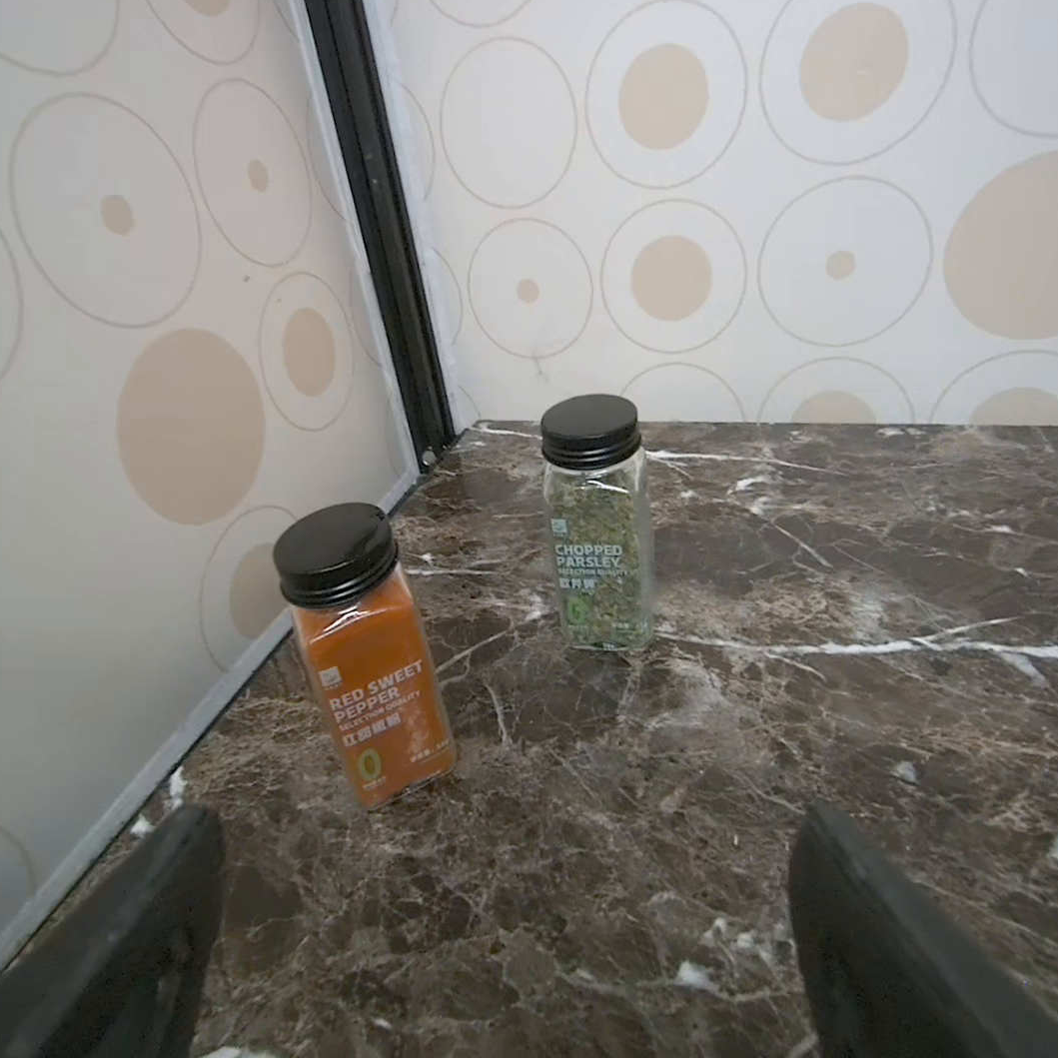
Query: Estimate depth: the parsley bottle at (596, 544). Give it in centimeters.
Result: It's 29.0 cm away.
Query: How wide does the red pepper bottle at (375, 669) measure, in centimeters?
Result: It's about 4.1 cm across.
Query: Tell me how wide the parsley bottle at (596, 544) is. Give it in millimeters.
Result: I'd say 43 mm.
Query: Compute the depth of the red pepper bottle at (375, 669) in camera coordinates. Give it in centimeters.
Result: Around 24.0 cm.
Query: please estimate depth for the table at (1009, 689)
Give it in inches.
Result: 10.4 in or so.
